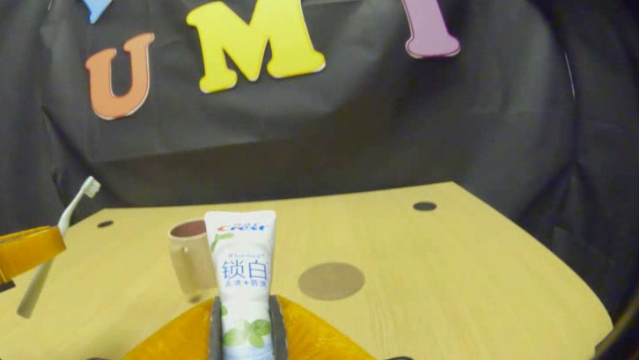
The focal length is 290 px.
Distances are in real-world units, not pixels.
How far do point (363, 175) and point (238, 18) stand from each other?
60.5 centimetres

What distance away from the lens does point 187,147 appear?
772 mm

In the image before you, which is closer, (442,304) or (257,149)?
(442,304)

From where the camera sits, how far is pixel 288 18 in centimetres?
64.3

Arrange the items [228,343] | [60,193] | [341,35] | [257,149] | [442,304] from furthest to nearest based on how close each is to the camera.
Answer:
[60,193] → [257,149] → [341,35] → [442,304] → [228,343]

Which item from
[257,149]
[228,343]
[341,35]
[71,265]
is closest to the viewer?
[228,343]

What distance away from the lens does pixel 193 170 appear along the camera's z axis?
791 mm

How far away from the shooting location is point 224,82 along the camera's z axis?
724mm

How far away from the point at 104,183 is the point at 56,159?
31.8cm

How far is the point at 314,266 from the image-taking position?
0.389 m

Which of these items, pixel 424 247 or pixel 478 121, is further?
pixel 478 121

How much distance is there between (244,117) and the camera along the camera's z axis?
736 mm

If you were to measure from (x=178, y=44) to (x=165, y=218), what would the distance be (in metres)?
0.602

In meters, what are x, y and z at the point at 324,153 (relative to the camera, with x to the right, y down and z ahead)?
(0.014, -0.078, 0.744)

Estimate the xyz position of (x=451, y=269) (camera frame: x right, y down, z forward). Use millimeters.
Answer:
(181, 130, 331)

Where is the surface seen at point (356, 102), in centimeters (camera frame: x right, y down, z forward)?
(9.8, -21.5, 68.5)

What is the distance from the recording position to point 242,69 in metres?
0.707

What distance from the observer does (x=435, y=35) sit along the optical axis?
57.6cm

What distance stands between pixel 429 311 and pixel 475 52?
671 mm

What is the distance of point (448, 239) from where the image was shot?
0.414m

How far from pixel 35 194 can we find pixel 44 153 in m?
0.214

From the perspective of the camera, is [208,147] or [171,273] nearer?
[171,273]

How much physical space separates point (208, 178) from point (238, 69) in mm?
374
